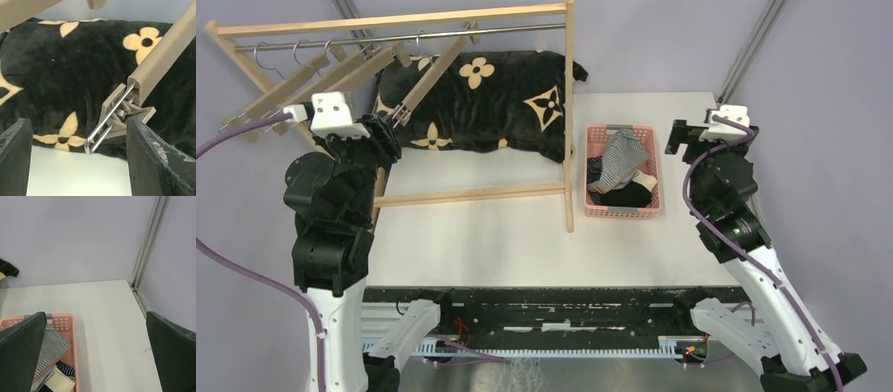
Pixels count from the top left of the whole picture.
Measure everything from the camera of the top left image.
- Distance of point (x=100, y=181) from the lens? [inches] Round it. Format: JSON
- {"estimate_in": 26}
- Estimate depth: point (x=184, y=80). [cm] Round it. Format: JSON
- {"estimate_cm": 61}
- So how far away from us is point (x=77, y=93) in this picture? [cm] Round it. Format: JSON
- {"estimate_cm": 60}
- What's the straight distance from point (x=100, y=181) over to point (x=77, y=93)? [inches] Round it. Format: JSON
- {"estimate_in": 8}
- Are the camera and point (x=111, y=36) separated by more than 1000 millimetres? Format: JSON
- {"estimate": false}
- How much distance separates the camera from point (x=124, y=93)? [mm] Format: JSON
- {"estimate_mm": 204}
